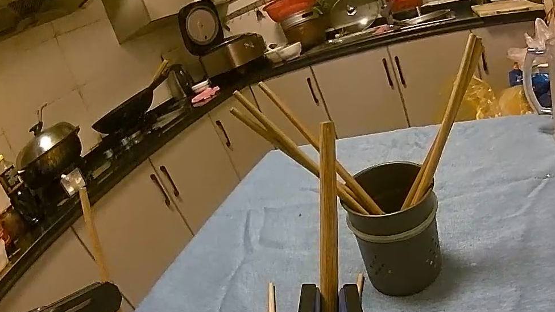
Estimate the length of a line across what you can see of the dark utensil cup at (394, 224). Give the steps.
Actual size: about 12.4 cm
Edges: (381, 164), (411, 294)
Size in the image = sqrt((411 - 381)^2 + (294 - 164)^2) = 133 px
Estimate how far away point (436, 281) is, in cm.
31.7
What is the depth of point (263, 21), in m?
1.970
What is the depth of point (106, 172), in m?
1.006
